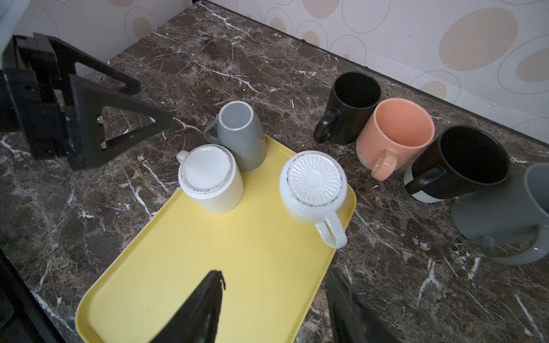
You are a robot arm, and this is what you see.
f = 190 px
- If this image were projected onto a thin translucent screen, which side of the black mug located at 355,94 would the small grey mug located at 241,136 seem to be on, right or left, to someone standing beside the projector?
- left
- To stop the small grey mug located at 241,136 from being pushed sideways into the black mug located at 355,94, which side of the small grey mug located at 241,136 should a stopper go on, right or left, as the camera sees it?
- right
